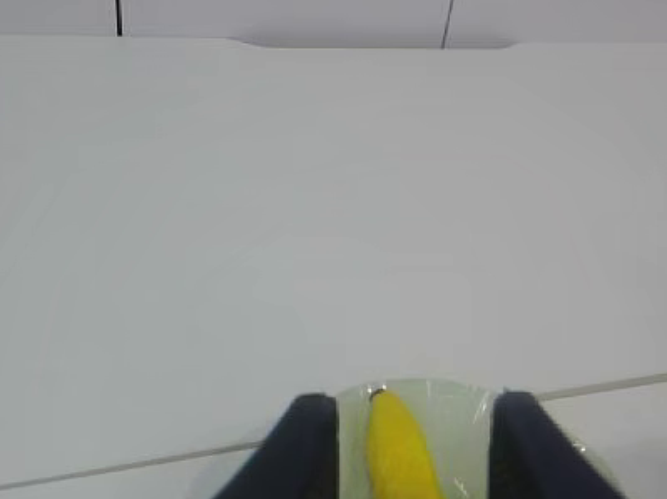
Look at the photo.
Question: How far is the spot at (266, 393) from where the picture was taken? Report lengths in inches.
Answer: That's 22.0 inches.

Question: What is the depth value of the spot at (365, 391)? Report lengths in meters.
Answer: Close to 0.497 meters.

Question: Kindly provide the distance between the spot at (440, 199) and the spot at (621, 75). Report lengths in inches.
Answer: Close to 17.1 inches.

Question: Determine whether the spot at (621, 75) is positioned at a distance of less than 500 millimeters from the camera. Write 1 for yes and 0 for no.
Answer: 0

